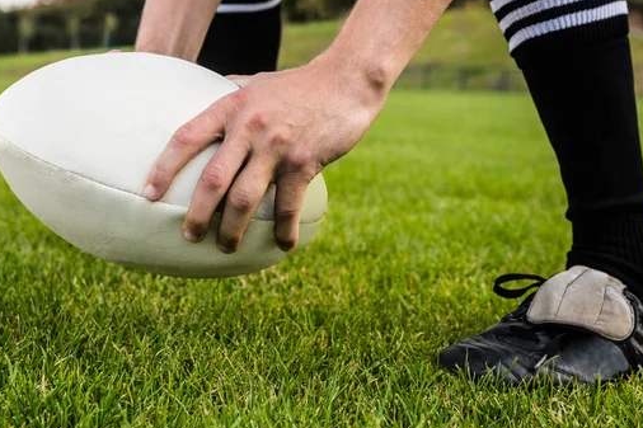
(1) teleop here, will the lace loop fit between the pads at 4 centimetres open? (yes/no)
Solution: yes
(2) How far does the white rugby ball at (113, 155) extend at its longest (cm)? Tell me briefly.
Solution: It measures roughly 28.0 centimetres.
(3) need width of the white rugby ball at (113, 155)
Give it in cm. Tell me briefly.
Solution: I'd say 18.4 centimetres.
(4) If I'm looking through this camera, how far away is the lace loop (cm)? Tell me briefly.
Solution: 122.5 centimetres.
